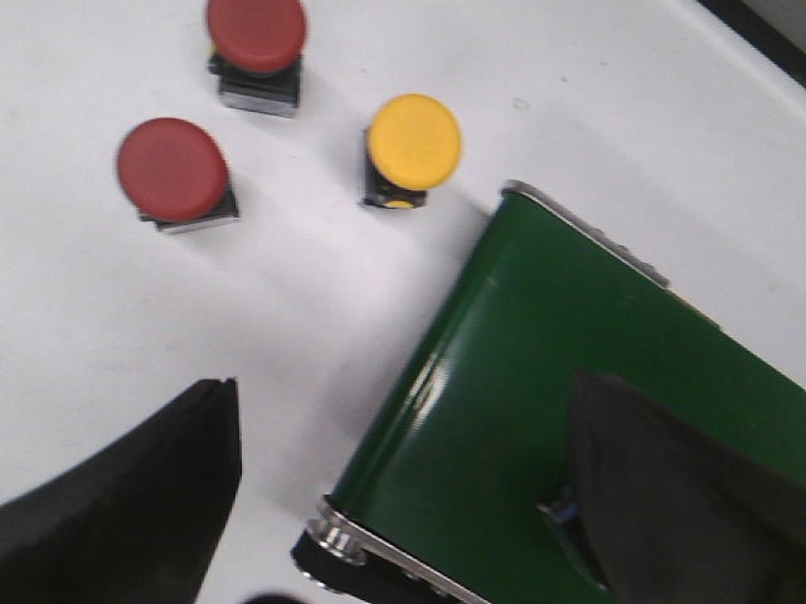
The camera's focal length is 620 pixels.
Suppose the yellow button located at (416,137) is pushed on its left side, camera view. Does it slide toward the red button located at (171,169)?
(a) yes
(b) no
b

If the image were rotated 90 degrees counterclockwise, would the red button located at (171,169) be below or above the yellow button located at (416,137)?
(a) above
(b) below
b

